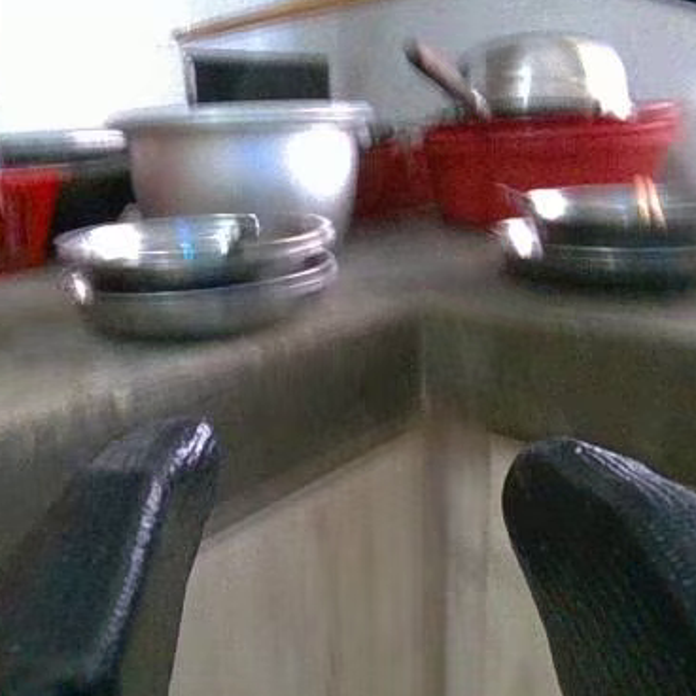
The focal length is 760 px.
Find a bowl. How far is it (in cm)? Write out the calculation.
Pixel: (263, 157)
Endpoints: (128, 146), (356, 170)
Apparent span = sqrt((356 - 128)**2 + (170 - 146)**2) = 229 px
Real span ~ 19.9 cm
Depth = focal length * real span / apparent span = 760 * 19.9 / 229 = 66.0 cm
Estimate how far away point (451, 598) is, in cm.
56.0
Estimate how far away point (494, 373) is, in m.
0.465
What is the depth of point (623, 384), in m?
0.407
